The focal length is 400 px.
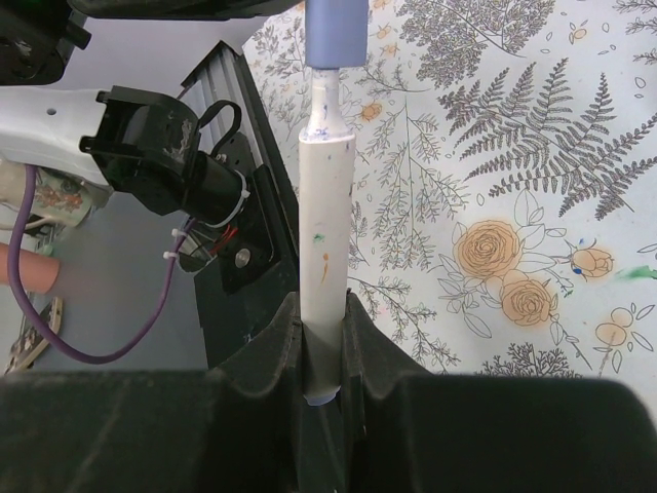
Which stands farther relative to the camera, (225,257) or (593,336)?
(225,257)

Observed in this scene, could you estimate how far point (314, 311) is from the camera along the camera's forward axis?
110mm

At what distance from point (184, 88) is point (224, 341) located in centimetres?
44.9

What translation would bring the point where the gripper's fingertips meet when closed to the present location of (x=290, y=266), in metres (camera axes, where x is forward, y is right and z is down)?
(0.206, -0.033, -0.006)

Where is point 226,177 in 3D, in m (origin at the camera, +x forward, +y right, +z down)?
(0.390, -0.099, -0.071)

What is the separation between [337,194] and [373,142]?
26.4 cm

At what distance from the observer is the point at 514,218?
249 mm

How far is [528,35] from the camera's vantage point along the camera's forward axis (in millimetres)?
289

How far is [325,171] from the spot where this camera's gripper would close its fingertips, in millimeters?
69

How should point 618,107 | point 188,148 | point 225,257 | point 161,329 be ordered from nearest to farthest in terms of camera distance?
point 618,107 < point 188,148 < point 225,257 < point 161,329

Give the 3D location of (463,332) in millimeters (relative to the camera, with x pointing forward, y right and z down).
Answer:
(243, 81, 49)

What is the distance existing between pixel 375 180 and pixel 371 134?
0.160 ft

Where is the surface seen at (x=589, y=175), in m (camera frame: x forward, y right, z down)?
(0.231, 0.151, -0.044)

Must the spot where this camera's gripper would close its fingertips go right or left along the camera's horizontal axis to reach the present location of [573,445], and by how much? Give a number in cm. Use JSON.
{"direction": "right", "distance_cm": 2.0}

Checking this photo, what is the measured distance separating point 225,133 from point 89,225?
342mm

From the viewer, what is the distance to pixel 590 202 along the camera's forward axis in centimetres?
22.6

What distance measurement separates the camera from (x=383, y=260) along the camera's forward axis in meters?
0.30

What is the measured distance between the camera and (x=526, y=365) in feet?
0.71

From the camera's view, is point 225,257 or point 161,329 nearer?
point 225,257

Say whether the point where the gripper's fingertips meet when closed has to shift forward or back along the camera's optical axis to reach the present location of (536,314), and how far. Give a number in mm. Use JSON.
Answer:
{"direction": "forward", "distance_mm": 73}

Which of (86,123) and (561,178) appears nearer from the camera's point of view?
(561,178)

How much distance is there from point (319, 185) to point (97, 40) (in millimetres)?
615

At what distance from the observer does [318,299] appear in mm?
108

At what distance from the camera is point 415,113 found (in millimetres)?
328

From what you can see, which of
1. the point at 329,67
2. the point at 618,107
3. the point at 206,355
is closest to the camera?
the point at 329,67

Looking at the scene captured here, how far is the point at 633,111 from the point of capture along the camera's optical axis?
229mm

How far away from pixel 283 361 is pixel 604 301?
0.635 ft
